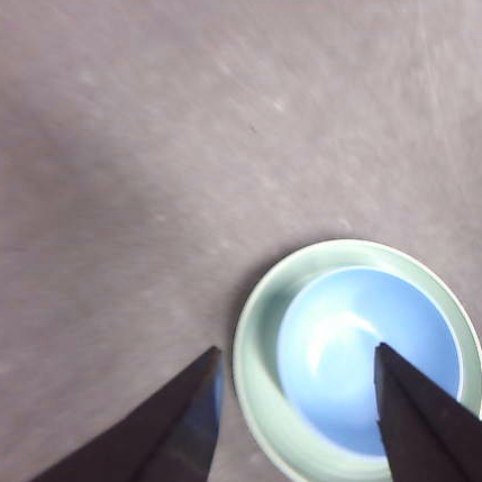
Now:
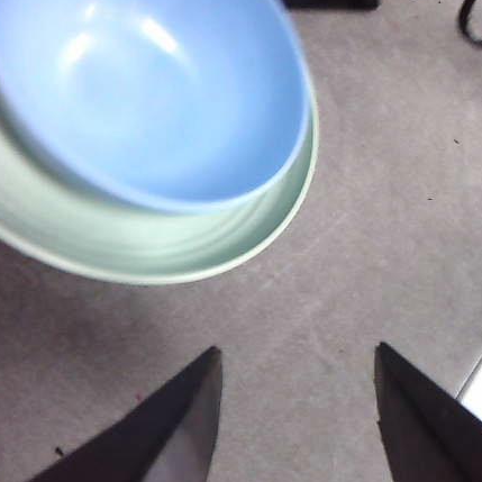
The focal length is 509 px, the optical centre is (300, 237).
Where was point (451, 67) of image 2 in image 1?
out of view
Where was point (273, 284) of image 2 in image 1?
out of view
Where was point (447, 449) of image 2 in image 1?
on the gripper
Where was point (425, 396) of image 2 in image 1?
on the gripper
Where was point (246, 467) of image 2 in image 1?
out of view
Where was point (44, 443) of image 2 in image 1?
out of view
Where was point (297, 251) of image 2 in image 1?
out of view
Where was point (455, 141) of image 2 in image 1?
out of view
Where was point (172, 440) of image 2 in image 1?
on the gripper
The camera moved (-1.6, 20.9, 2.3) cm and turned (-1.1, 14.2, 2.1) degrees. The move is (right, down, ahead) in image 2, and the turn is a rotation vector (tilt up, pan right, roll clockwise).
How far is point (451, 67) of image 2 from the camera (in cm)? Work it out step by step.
In image 1: out of view, so can't triangulate
Depth ≈ 51.4 cm
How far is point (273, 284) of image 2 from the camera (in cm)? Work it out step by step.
In image 1: out of view, so can't triangulate
Depth ≈ 33.2 cm
